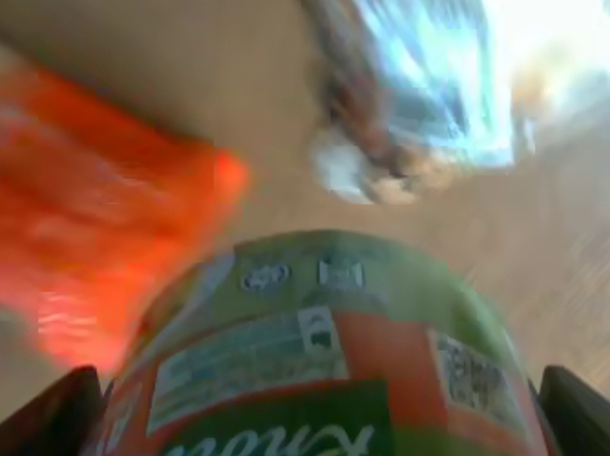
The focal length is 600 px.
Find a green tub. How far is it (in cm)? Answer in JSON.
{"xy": [322, 383], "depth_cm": 6.0}
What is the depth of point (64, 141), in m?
0.164
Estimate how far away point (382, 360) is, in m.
0.063
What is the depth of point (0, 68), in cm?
16.4
